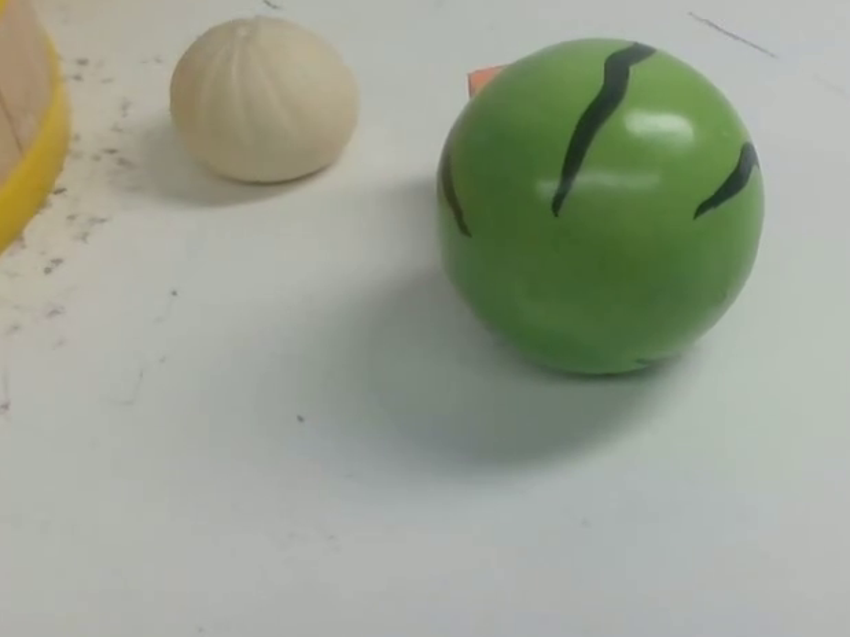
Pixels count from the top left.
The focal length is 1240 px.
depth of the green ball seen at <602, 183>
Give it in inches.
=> 10.0 inches
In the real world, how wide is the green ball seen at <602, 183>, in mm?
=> 72 millimeters
